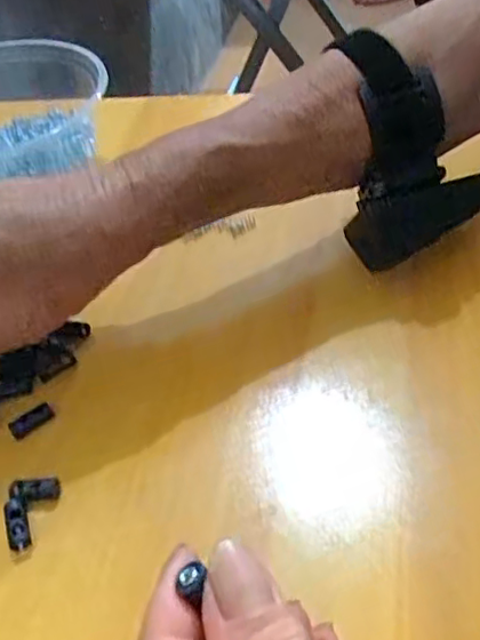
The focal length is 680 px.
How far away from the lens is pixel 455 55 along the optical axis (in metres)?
0.291

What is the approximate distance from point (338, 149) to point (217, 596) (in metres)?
0.203

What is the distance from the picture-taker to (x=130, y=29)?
1.366m

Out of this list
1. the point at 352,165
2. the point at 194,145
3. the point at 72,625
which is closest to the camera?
the point at 72,625

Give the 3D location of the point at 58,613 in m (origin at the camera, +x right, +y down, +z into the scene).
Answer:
(-0.063, 0.102, 0.259)

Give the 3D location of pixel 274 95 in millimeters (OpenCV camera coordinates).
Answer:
(16, -101, 295)

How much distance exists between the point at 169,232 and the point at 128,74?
132.7 centimetres

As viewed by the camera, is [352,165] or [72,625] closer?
[72,625]

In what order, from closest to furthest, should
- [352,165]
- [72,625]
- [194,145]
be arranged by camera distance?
[72,625] < [194,145] < [352,165]

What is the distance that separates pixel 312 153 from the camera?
30.0 centimetres

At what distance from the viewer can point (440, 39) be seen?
0.291 meters

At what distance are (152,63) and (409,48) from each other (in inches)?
51.89

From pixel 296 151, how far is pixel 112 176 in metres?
0.081

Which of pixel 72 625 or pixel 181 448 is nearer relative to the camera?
pixel 72 625

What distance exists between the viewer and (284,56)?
1.134 meters

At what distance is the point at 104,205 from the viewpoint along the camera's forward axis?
0.905ft

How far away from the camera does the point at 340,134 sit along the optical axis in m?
0.298

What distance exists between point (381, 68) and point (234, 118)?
0.236 ft

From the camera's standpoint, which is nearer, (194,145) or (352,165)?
(194,145)

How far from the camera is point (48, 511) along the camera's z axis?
28.2 centimetres

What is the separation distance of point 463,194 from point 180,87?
1424 millimetres

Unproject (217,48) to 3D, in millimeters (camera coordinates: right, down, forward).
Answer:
(-57, -679, 1634)

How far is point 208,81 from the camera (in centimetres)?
165.8
